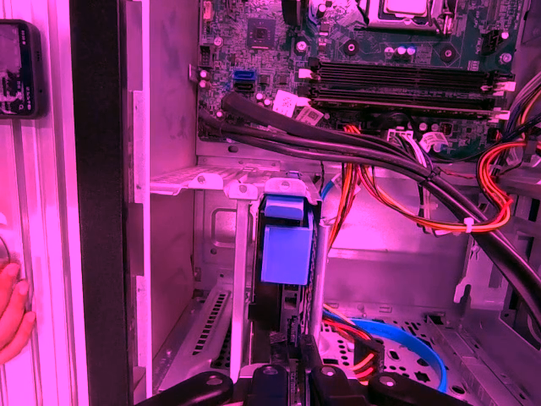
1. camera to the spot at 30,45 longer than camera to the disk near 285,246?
Yes.
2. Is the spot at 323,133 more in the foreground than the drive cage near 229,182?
No.
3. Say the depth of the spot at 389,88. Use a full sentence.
Seen from the camera, the spot at 389,88 lies at a depth of 26.1 cm.
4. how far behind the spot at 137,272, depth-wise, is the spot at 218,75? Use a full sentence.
Compared with the spot at 137,272, the spot at 218,75 is farther from the lens by 12.6 cm.
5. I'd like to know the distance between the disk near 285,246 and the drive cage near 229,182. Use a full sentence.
The actual distance between the disk near 285,246 and the drive cage near 229,182 is close to 3.8 cm.
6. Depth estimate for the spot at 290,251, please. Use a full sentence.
The estimated depth of the spot at 290,251 from the camera is 14.9 cm.
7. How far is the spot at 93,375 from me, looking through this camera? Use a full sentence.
Judging by eye, the spot at 93,375 is 14.7 cm from the camera.
